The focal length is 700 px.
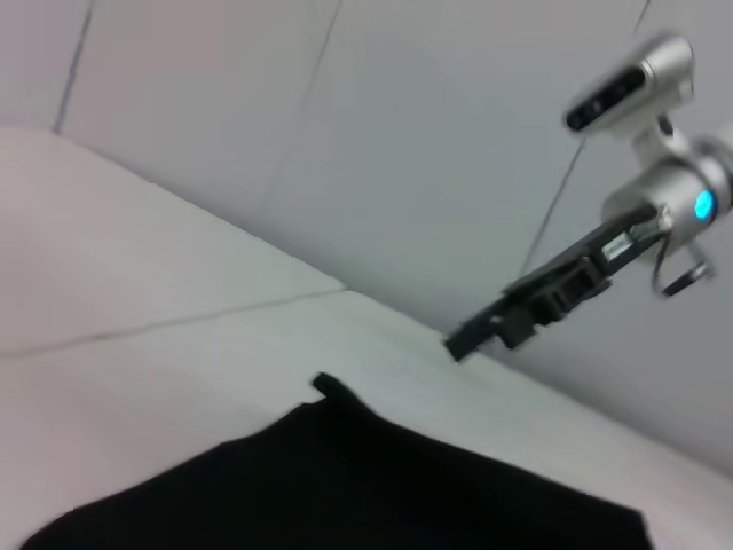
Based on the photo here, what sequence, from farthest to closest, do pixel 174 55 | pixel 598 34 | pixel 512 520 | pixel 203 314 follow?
pixel 174 55 > pixel 598 34 > pixel 203 314 > pixel 512 520

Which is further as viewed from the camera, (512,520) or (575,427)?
(575,427)

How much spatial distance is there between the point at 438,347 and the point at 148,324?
0.371 metres

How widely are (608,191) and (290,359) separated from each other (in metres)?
0.443

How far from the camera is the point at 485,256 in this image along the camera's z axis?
34.82 inches

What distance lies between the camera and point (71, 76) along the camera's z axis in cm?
104.3

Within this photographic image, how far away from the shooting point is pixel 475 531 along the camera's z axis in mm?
430

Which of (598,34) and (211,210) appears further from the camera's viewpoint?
(211,210)

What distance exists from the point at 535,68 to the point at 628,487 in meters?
0.487

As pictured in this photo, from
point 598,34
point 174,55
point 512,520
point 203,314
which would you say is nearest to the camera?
point 512,520

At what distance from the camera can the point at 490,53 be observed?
0.858 m

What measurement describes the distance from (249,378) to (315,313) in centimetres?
22.3

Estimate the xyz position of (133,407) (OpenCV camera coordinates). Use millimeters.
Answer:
(-146, 83, 456)

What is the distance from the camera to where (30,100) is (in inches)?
40.07

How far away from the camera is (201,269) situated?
760mm

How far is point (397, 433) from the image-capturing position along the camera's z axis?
464 mm

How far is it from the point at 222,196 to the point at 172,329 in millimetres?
446

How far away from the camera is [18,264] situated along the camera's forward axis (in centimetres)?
59.9

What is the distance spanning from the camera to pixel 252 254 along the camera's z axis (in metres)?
0.896

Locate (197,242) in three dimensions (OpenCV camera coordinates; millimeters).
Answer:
(-196, -45, 852)

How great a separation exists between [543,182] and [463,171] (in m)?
0.099

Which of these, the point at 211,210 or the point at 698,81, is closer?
the point at 698,81

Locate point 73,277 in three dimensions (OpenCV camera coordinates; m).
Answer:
(-0.248, -0.001, 0.613)
